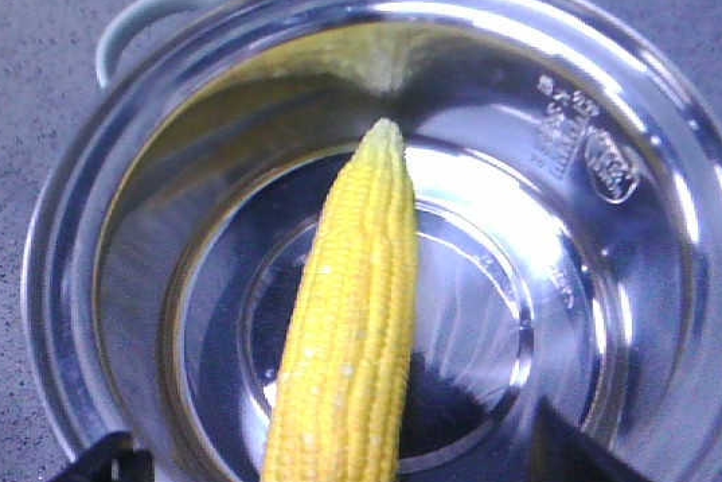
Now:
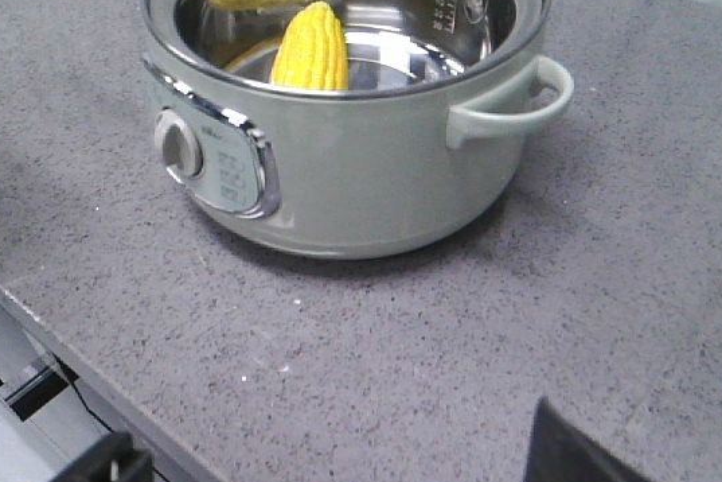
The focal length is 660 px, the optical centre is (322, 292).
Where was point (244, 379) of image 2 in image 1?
out of view
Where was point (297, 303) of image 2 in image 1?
out of view
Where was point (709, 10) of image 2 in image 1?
out of view
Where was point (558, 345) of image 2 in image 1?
out of view
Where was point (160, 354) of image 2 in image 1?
out of view
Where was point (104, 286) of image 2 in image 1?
out of view
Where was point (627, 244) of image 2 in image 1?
out of view
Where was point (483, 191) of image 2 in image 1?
out of view
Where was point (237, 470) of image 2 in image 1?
out of view
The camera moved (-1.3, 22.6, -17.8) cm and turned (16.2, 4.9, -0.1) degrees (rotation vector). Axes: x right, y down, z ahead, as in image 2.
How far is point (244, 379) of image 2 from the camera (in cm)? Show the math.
Match in image 1: out of view, so can't triangulate
Depth by eye ≈ 37.3 cm
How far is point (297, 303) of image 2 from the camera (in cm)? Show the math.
Match in image 1: out of view, so can't triangulate
Depth by eye ≈ 40.8 cm
